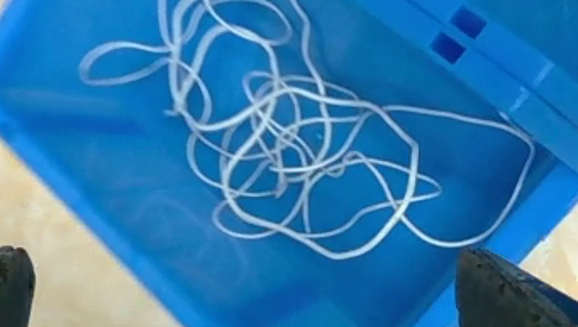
| point (66, 58) camera depth (cm) | 36 |
| point (156, 238) camera distance (cm) | 32 |
| point (307, 254) observed depth (cm) | 38 |
| point-to-point distance point (66, 58)–point (156, 238) (cm) | 11 |
| point (114, 44) / point (133, 185) distance (cm) | 8 |
| point (114, 44) camera depth (cm) | 38 |
| point (185, 149) distance to camera (cm) | 40 |
